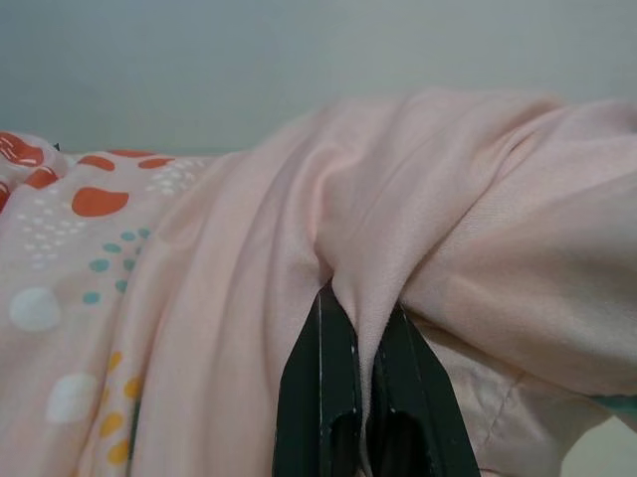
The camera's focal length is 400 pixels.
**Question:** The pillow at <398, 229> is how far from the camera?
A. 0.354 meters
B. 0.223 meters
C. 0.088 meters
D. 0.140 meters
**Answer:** C

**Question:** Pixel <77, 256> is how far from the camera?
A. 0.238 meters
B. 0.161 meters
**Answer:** B

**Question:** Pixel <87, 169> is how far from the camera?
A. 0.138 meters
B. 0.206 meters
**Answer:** B

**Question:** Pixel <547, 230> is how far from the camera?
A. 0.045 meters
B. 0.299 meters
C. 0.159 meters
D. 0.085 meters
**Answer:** D

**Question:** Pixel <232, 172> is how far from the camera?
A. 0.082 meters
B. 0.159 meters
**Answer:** B

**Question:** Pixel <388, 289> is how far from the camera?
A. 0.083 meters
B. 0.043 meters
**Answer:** A

